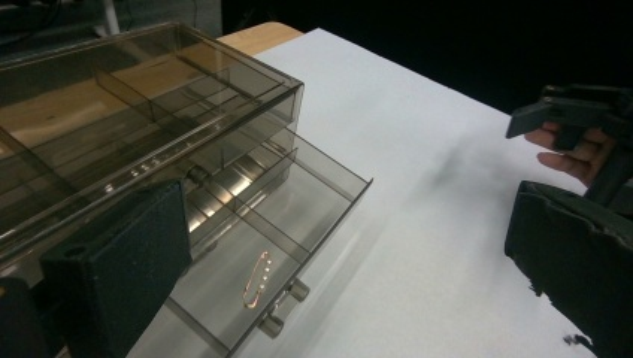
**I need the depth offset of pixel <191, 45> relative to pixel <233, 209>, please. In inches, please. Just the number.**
1.7

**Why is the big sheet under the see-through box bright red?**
It isn't red; it's white.

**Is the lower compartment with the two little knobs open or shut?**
Pulled open

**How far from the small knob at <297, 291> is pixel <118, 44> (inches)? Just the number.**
8.6

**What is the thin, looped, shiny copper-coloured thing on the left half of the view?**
It looks like a safety pin or a similar small metal clip.

